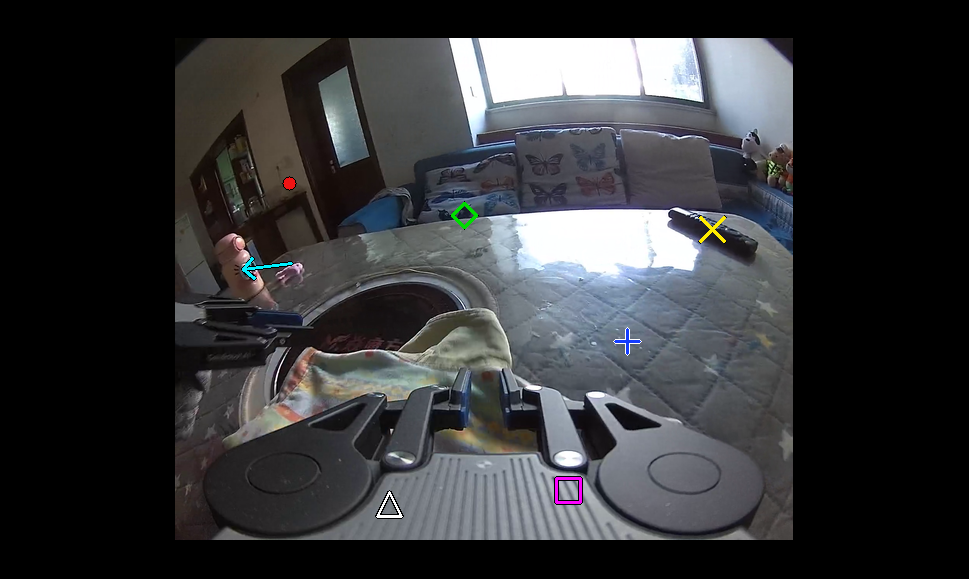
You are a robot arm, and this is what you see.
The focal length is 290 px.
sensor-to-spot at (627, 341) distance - 20.8 centimetres.
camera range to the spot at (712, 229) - 32.1 centimetres.
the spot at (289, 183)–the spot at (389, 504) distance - 316.7 centimetres.
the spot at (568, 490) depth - 4.5 centimetres.
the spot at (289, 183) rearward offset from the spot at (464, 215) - 69.8 centimetres.
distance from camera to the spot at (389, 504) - 4.1 centimetres.
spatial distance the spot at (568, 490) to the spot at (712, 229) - 45.5 centimetres.
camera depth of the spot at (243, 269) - 43.9 centimetres.
